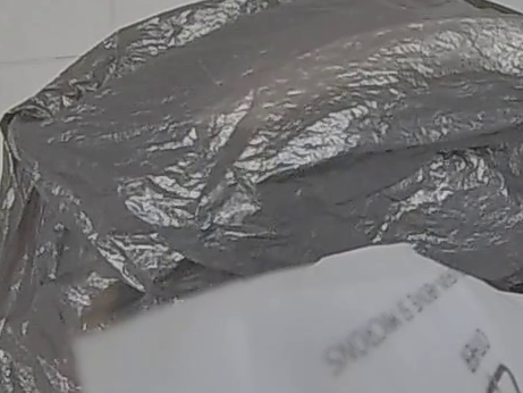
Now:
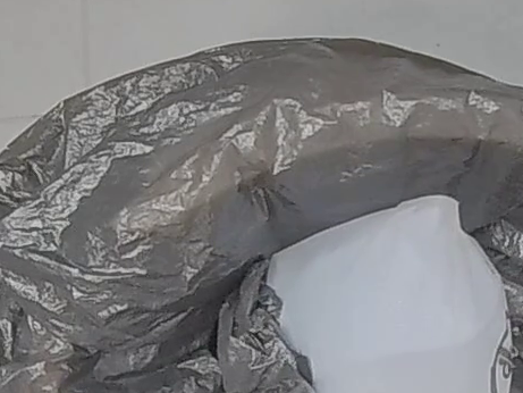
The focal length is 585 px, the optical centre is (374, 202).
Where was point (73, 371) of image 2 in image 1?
[119, 301]
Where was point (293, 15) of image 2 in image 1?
out of view
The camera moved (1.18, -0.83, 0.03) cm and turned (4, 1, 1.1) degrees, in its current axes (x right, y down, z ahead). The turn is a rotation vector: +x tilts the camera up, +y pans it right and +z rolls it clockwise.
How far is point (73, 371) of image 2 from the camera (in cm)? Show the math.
Match in image 1: (119, 301)
Lens distortion: too large to triangulate
Estimated depth ≈ 13.2 cm
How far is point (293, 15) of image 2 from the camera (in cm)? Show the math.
Match in image 1: out of view, so can't triangulate
Estimated depth ≈ 36.0 cm
